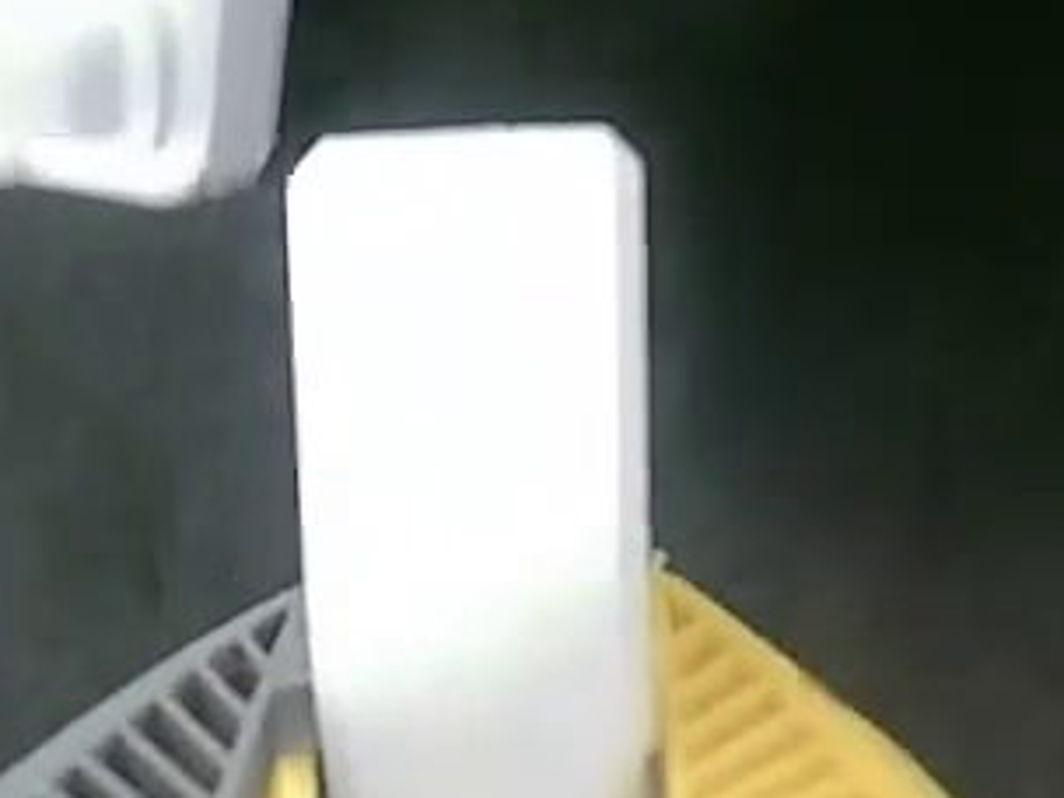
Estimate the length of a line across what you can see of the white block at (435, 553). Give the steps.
True span: about 2.3 cm
Opposite edges: (306, 556), (649, 549)
Span in the image = sqrt((649 - 306)^2 + (556 - 549)^2) = 343 px
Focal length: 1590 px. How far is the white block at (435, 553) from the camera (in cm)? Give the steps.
Depth = focal length * true span / span in the image = 1590 * 2.3 / 343 = 10.7 cm
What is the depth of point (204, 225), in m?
0.158
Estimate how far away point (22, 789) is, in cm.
10.2
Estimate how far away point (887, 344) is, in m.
0.146
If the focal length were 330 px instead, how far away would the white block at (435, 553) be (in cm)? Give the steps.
Depth = focal length * true span / span in the image = 330 * 2.3 / 343 = 2.2 cm
